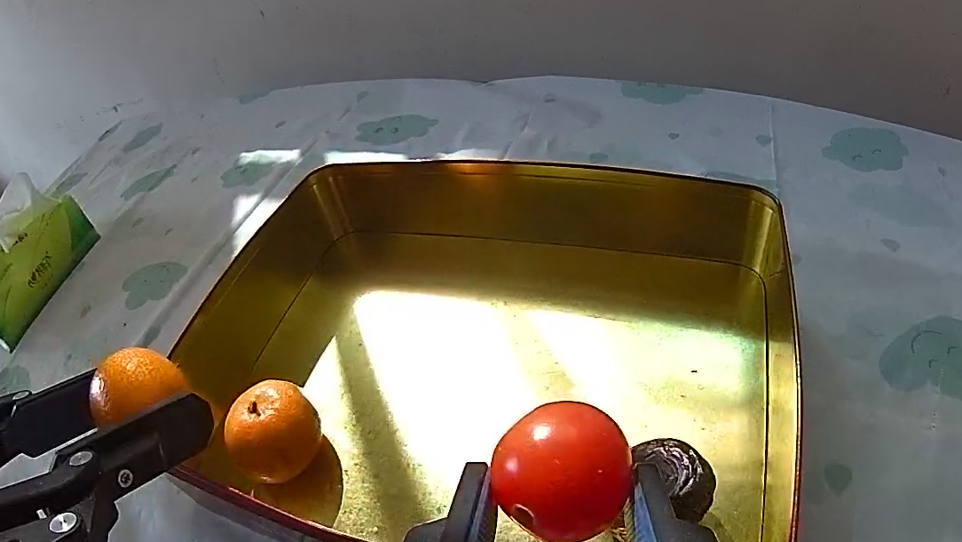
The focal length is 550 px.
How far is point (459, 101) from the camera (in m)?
0.393
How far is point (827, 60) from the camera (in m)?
0.422
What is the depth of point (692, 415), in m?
0.209
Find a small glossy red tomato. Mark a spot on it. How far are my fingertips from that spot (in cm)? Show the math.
Where the fingertips would meet: at (564, 490), depth ~ 12.9 cm
Small glossy red tomato: at (560, 472), depth ~ 10.7 cm
Forward = object depth - fingertip depth = 10.7 - 12.9 = -2.2 cm
Right of the fingertips ~ -0.1 cm
Down from the fingertips ~ -1.0 cm
Total distance = sqrt(forward**2 + right**2 + down**2) = sqrt((-2.2)**2 + (-0.1)**2 + (-1.0)**2) = 2.4 cm
